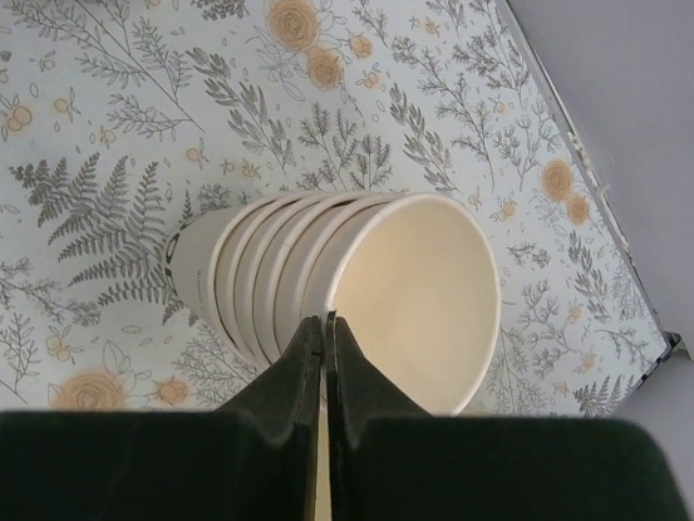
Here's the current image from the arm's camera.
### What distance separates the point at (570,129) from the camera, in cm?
49.4 centimeters

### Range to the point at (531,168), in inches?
18.7 inches

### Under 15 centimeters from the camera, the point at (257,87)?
no

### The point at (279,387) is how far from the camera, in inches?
3.6 inches

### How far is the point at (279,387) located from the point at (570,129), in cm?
49.0 centimeters

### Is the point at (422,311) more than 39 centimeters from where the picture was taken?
no

